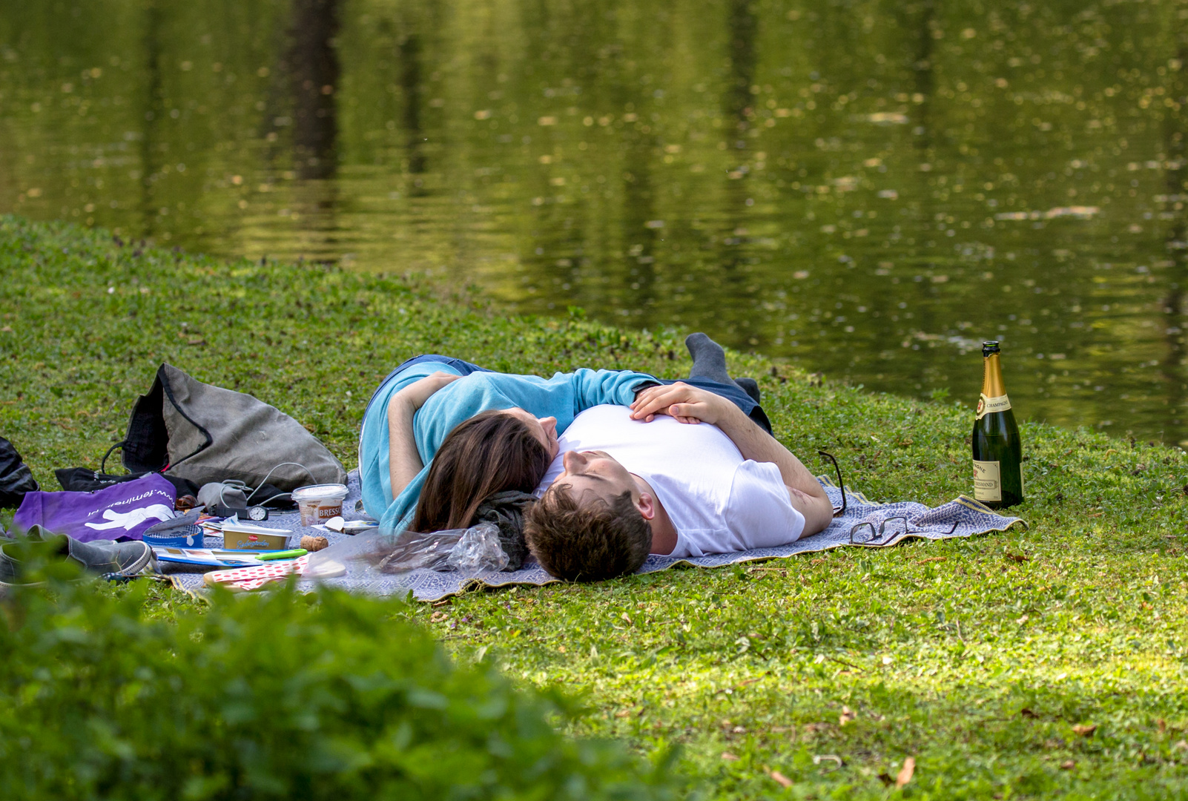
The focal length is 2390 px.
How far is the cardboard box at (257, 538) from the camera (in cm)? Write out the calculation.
Edge pixels: (223, 536), (290, 539)
Real size ≈ 28.9 cm
Apparent size = √((290 − 223)² + (539 − 536)²) = 67 px
Depth = focal length × real size ÷ apparent size = 2390 × 28.9 ÷ 67 = 1030.9 cm
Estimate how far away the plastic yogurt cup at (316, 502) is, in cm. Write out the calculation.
Edge pixels: (292, 492), (348, 492)
Real size ≈ 26.1 cm
Apparent size = 348 − 292 = 56 px
Depth = focal length × real size ÷ apparent size = 2390 × 26.1 ÷ 56 = 1113.9 cm
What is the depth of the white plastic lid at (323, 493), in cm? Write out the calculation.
Edge pixels: (291, 492), (348, 492)
Real size ≈ 26.3 cm
Apparent size = 348 − 291 = 57 px
Depth = focal length × real size ÷ apparent size = 2390 × 26.3 ÷ 57 = 1102.8 cm
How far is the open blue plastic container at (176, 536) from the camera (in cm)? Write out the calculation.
Edge pixels: (143, 536), (203, 536)
Real size ≈ 26.7 cm
Apparent size = 203 − 143 = 60 px
Depth = focal length × real size ÷ apparent size = 2390 × 26.7 ÷ 60 = 1063.5 cm
